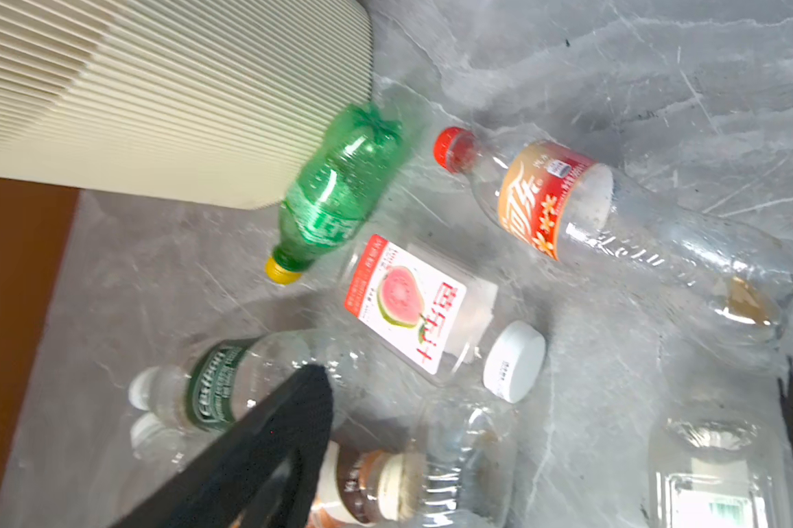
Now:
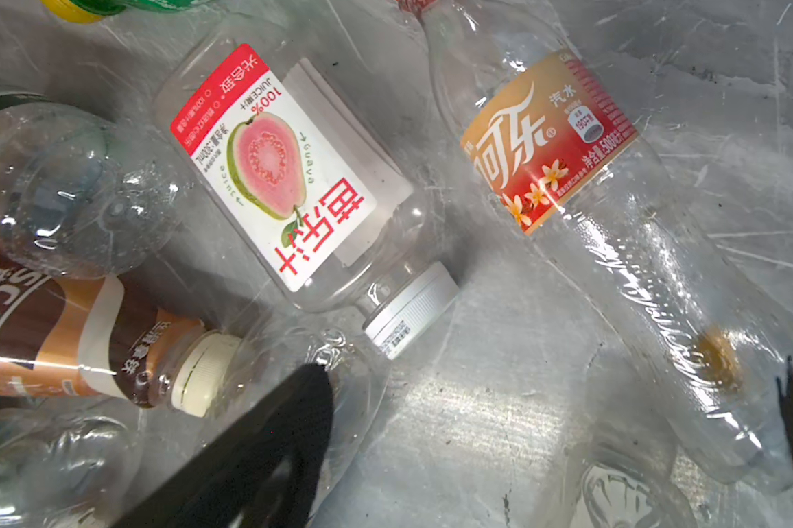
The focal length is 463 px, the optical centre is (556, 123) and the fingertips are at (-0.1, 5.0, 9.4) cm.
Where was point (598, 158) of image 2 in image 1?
[571, 182]
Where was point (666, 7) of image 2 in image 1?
[607, 91]
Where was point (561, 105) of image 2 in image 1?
[541, 165]
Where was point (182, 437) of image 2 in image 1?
out of view
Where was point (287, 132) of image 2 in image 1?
[405, 271]
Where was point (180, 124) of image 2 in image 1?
[349, 300]
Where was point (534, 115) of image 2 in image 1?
[527, 178]
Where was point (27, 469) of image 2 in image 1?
out of view
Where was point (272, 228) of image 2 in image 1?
[411, 335]
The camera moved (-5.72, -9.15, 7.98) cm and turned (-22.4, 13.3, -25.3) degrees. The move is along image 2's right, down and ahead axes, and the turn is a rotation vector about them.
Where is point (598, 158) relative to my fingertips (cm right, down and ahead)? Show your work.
In image 1: (571, 182)
Lens distortion: small
Corrected for the turn = (571, 182) rotated by (22.4, -13.3, 25.3) degrees = (477, -22)
Parallax in y = -22 − 158 = -180 px
Pixels from centre = -22 − 123 = -145 px
Depth = (focal length × move down − pixels from centre × move ahead) ÷ parallax = (463 × (-9.15) − (-145) × 7.98) ÷ (-180) = (-4236.45 − (-1157.1)) ÷ (-180) = -3079.35 ÷ (-180) = 17.1 cm
Right of the camera = (x − centre x) × depth ÷ focal length = (598 − 556) × 17.1 ÷ 463 = 1.6 cm
Down from the camera = (y − centre y) × depth ÷ focal length = (158 − 123) × 17.1 ÷ 463 = 1.3 cm
From the fingertips = (right, down, depth) − fingertips = (1.6, 1.3, 17.1) − (-0.1, 5.0, 9.4) = (1.7, -3.7, 7.7) cm
Would the fingertips close on that exact spot? no
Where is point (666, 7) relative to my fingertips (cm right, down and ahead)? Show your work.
In image 1: (607, 91)
Lens distortion: small
Corrected for the turn = (607, 91) rotated by (22.4, -13.3, 25.3) degrees = (553, -96)
Parallax in x = 553 − 666 = -113 px
Pixels from centre = 553 − 556 = -3 px
Depth = (focal length × move right − pixels from centre × move ahead) ÷ parallax = (463 × (-5.72) − (-3) × 7.98) ÷ (-113) = (-2648.36 − (-23.94)) ÷ (-113) = -2624.42 ÷ (-113) = 23.2 cm
Right of the camera ≈ 5.5 cm
Down from the camera ≈ -5.4 cm
From the fingertips = (right, down, depth) − fingertips = (5.5, -5.4, 23.2) − (-0.1, 5.0, 9.4) = (5.6, -10.4, 13.8) cm
Would the fingertips close on that exact spot? no
